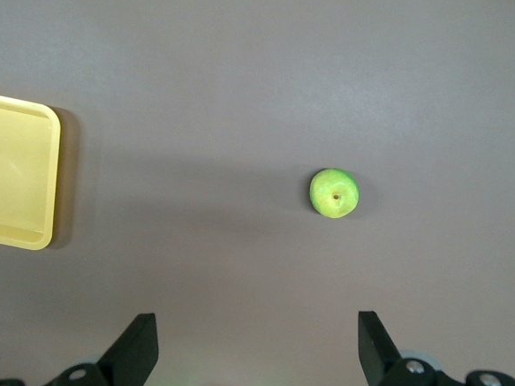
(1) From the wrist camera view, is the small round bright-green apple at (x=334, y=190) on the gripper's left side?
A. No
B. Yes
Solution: A
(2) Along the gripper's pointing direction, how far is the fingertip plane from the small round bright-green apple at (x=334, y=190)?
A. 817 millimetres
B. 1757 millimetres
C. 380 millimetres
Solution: C
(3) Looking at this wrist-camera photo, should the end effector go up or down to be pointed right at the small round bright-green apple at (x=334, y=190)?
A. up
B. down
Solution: A
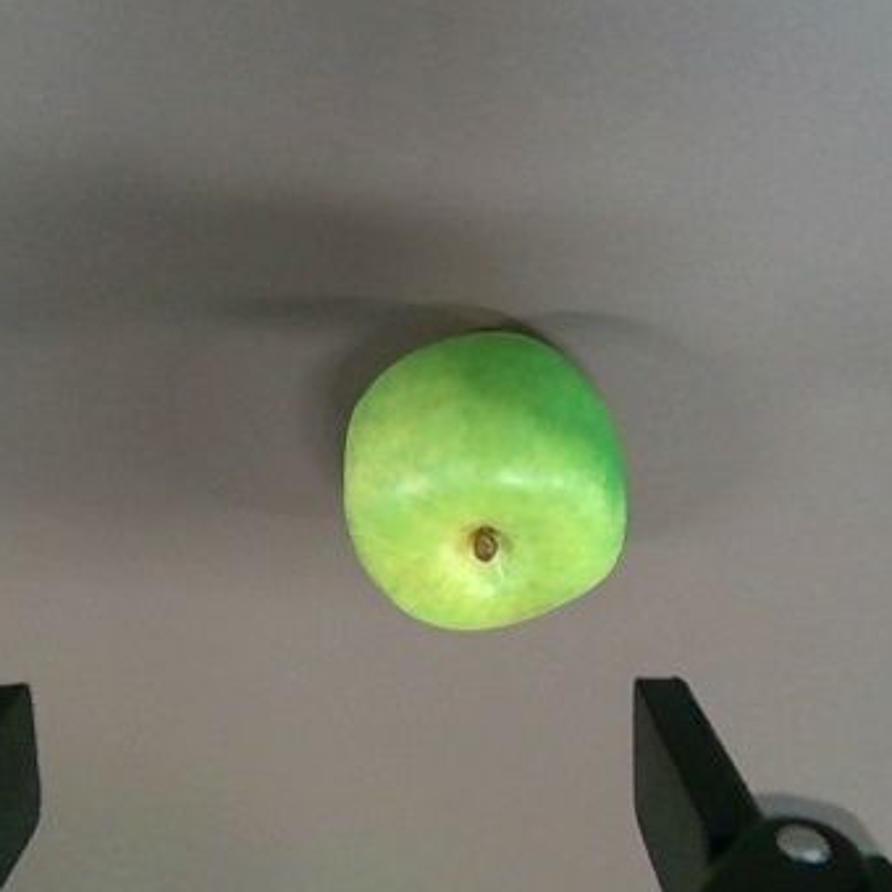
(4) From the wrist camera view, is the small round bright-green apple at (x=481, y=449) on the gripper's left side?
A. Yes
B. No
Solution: B
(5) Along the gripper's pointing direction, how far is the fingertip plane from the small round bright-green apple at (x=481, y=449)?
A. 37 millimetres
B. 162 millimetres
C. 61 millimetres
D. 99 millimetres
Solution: D
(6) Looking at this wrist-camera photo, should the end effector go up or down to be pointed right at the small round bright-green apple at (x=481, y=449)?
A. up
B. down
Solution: A
